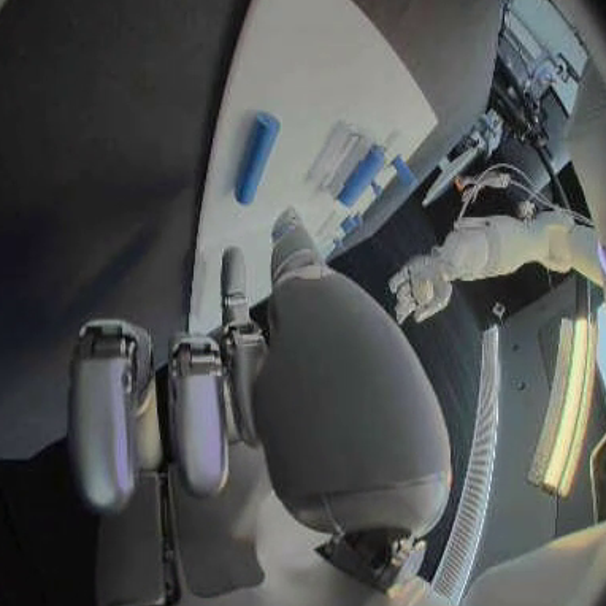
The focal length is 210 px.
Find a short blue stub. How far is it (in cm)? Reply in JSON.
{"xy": [265, 130], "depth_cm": 10.0}
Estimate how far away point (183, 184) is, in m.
0.115
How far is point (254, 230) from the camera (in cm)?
20.7
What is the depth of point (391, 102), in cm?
15.7
